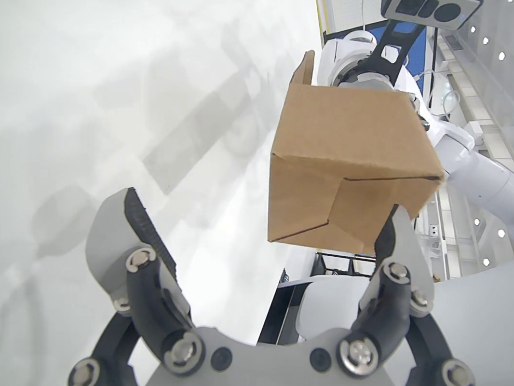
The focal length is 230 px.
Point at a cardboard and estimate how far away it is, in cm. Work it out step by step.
Position in the image: (350, 154)
Endpoints: (274, 141), (437, 187)
Size in the image = √((437 - 274)² + (187 - 141)²) = 169 px
True size ≈ 7.8 cm
Distance = focal length · true size / size in the image = 230 · 7.8 / 169 = 10.6 cm
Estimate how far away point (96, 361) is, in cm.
6.4
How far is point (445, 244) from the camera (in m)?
4.64
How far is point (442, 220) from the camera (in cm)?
477.9
